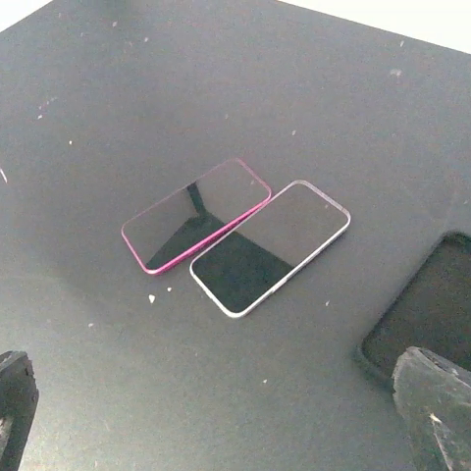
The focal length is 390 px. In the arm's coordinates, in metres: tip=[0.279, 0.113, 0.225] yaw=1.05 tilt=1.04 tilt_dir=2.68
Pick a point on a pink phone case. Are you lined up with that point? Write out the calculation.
Pink phone case: pixel (233, 223)
Spot straight below the gripper: (248, 448)
Error right in the image ~ -0.003 m
Error up in the image ~ 0.192 m
Image right, in the arm's axes = (cos(yaw), sin(yaw)) = (cos(1.05), sin(1.05)) = (0.498, 0.867)
Image up, in the arm's axes = (-sin(yaw), cos(yaw)) = (-0.867, 0.498)
Move = error right * image right + error up * image up = -0.003 * (0.498, 0.867) + 0.192 * (-0.867, 0.498) = (-0.168, 0.093) m
Goal = tip + move = (0.279, 0.113) + (-0.168, 0.093) = (0.111, 0.206) m
Length of the move = sqrt((-0.168)**2 + 0.093**2) = 0.192 m
Lined up (within 0.02 m)? 0.192 >= 0.02, so no
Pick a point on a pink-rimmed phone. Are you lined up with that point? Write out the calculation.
Pink-rimmed phone: pixel (172, 230)
Spot straight below the gripper: (248, 448)
Error right in the image ~ -0.063 m
Error up in the image ~ 0.191 m
Image right, in the arm's axes = (cos(yaw), sin(yaw)) = (cos(1.05), sin(1.05)) = (0.498, 0.867)
Image up, in the arm's axes = (-sin(yaw), cos(yaw)) = (-0.867, 0.498)
Move = error right * image right + error up * image up = -0.063 * (0.498, 0.867) + 0.191 * (-0.867, 0.498) = (-0.197, 0.040) m
Goal = tip + move = (0.279, 0.113) + (-0.197, 0.040) = (0.082, 0.153) m
Length of the move = sqrt((-0.197)**2 + 0.040**2) = 0.201 m
Lined up (within 0.02 m)? 0.201 >= 0.02, so no
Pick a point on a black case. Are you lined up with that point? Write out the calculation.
Black case: pixel (457, 309)
Spot straight below the gripper: (248, 448)
Error right in the image ~ 0.170 m
Error up in the image ~ 0.093 m
Image right, in the arm's axes = (cos(yaw), sin(yaw)) = (cos(1.05), sin(1.05)) = (0.498, 0.867)
Image up, in the arm's axes = (-sin(yaw), cos(yaw)) = (-0.867, 0.498)
Move = error right * image right + error up * image up = 0.170 * (0.498, 0.867) + 0.093 * (-0.867, 0.498) = (0.004, 0.194) m
Goal = tip + move = (0.279, 0.113) + (0.004, 0.194) = (0.283, 0.307) m
Length of the move = sqrt(0.004**2 + 0.194**2) = 0.194 m
Lined up (within 0.02 m)? 0.194 >= 0.02, so no
